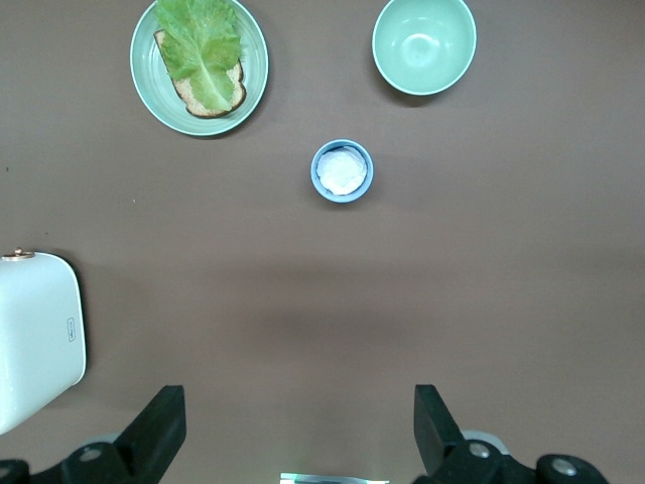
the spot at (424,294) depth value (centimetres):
62.6
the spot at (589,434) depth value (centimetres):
65.8
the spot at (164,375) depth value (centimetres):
67.1
